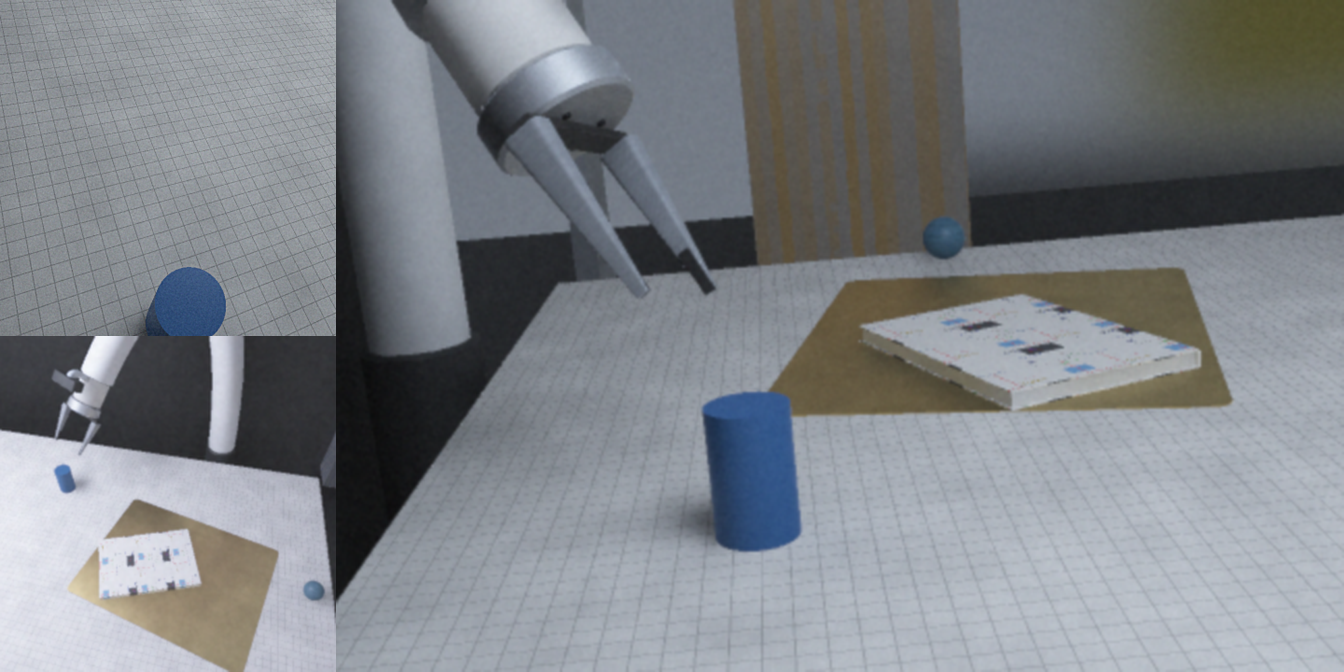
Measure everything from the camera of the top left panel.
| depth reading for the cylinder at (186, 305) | 8.3 inches |
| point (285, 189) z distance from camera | 13.5 inches |
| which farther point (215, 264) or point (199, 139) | point (199, 139) |
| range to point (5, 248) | 11.1 inches |
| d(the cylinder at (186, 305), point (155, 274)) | 3.0 inches |
